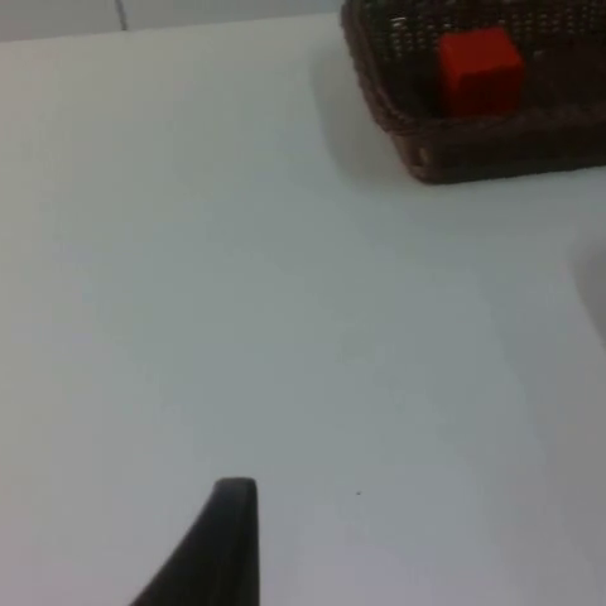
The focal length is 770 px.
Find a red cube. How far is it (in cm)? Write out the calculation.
Pixel: (480, 62)
Edges: (442, 75), (522, 69)
Apparent size = √((522 − 442)² + (75 − 69)²) = 80 px
Real size ≈ 5.7 cm
Distance from the camera = focal length × real size / apparent size = 770 × 5.7 / 80 = 54.9 cm
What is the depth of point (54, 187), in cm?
60.5
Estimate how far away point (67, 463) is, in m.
0.449
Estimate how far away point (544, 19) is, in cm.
64.8
